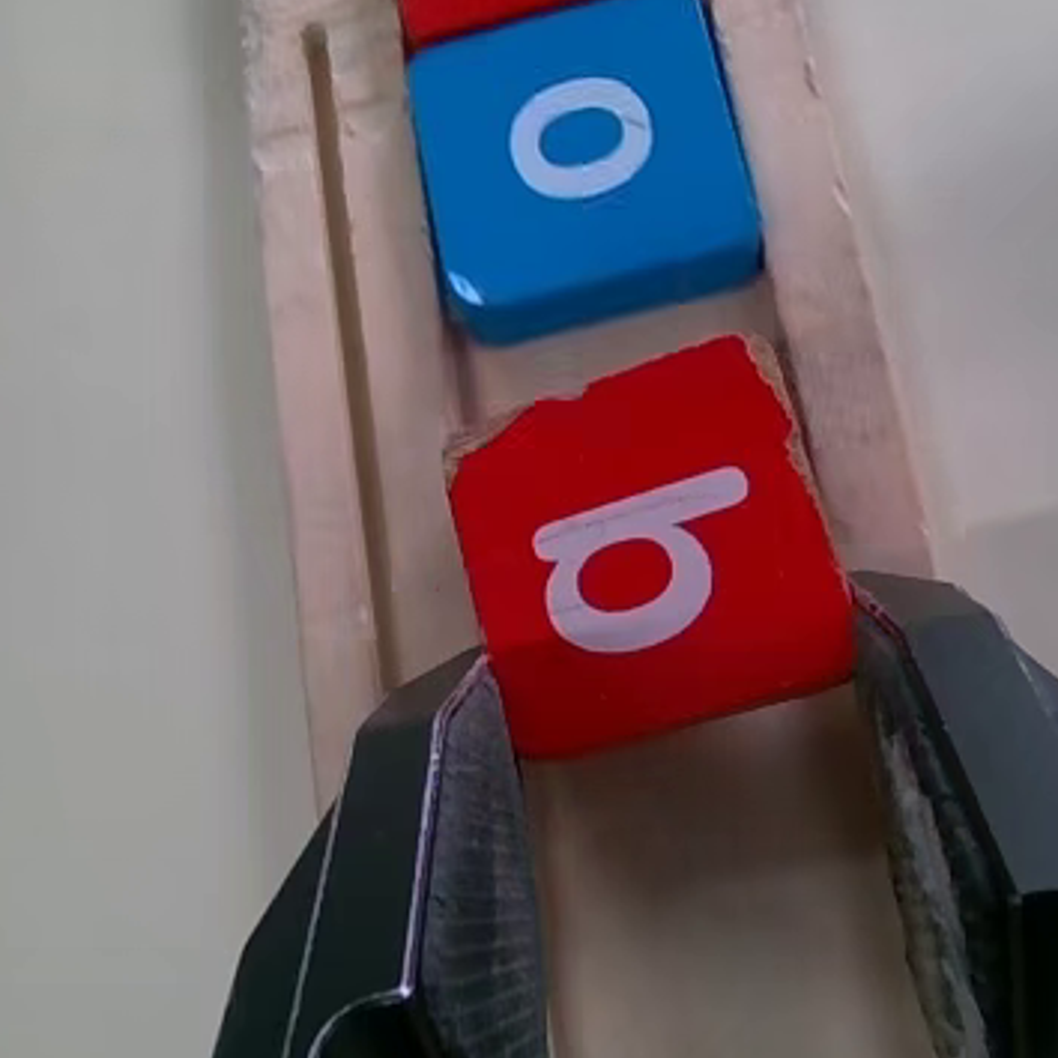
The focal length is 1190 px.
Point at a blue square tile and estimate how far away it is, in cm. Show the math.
Position in the image: (587, 174)
Edge pixels: (429, 202), (733, 126)
Apparent size = sqrt((733 - 429)^2 + (202 - 126)^2) = 313 px
Physical size ≈ 3.0 cm
Depth = focal length * physical size / apparent size = 1190 * 3.0 / 313 = 11.4 cm
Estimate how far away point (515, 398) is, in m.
0.116
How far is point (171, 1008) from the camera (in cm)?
10.7
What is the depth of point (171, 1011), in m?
0.107
